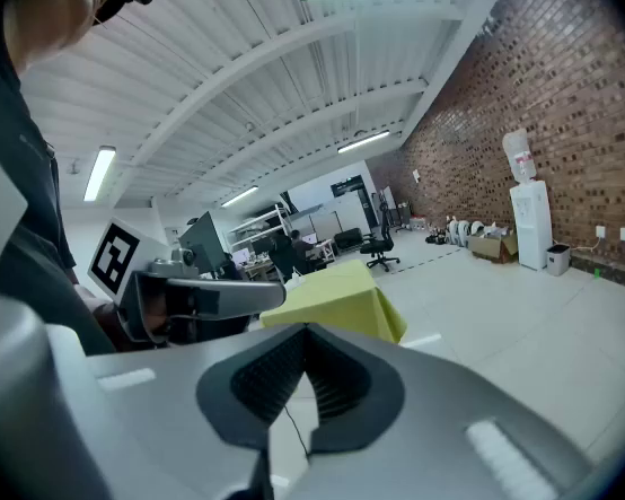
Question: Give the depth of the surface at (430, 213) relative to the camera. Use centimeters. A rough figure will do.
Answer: 377 cm

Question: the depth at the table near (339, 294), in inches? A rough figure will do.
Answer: 32 in

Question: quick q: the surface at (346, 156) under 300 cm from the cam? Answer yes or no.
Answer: No

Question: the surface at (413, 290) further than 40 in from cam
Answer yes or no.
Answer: Yes

